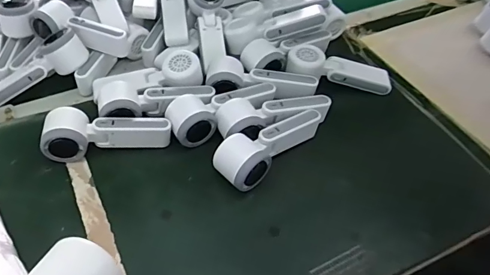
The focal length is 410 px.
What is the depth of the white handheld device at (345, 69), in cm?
65.6
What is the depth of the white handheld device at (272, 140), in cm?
54.9
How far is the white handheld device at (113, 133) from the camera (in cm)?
55.5
